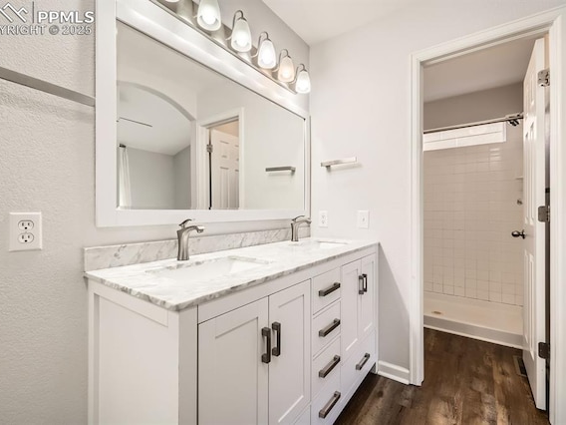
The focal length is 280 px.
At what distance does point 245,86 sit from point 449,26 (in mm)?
1236

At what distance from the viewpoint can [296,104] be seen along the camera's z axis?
6.77 ft

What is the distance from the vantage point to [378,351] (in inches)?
72.6

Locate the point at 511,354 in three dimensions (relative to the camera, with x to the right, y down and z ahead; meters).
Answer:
(1.66, 1.03, 2.01)

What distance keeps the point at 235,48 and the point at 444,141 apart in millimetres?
2537

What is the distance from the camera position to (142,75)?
1.18m

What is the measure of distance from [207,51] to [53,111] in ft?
2.55

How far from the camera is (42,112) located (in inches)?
35.8

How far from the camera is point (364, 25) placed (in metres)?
1.92

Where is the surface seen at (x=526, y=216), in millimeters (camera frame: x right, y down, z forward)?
(1562, 29, 1775)

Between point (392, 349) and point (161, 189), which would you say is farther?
point (392, 349)

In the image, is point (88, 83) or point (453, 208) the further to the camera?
point (453, 208)

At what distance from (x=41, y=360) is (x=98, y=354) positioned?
0.49 feet

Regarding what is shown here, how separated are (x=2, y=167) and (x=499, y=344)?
307 cm

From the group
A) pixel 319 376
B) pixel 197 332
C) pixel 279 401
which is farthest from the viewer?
pixel 319 376

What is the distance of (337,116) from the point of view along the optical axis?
6.72ft

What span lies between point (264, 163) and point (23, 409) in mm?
1510

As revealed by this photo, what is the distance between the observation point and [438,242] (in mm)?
3220

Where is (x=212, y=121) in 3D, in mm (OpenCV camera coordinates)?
(-370, -482, 1493)

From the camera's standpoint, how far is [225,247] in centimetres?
151

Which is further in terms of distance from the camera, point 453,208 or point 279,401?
point 453,208

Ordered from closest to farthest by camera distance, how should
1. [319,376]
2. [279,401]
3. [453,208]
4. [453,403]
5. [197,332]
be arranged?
[197,332]
[279,401]
[319,376]
[453,403]
[453,208]

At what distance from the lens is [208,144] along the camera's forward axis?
1.48 metres
